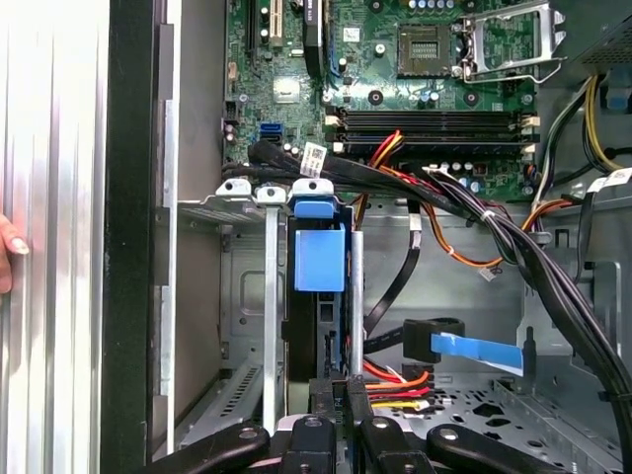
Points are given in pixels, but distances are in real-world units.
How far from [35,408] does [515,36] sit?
49.9 cm

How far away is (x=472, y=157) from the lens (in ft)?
0.982

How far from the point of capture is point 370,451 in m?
0.098

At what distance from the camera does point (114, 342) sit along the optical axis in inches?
5.98

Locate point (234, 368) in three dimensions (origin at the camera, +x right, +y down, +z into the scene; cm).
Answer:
(-6.5, 10.4, 31.8)

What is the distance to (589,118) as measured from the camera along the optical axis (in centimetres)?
28.3

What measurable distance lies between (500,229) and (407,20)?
18.7cm

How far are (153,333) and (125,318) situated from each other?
1.2cm

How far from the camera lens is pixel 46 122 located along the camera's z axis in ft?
1.100

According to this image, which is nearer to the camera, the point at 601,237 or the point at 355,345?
the point at 355,345

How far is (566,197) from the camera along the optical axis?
11.01 inches

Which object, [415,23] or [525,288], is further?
[415,23]

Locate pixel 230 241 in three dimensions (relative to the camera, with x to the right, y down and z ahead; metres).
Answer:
(-0.068, 0.000, 0.321)

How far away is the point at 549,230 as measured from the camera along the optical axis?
0.899 ft

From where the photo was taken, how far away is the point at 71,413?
0.329 meters

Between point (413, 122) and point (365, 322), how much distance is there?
0.507ft

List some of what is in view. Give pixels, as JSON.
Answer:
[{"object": "disk wire", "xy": [395, 379]}]

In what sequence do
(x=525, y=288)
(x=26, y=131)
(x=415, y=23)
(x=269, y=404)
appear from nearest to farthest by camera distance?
(x=269, y=404), (x=525, y=288), (x=415, y=23), (x=26, y=131)
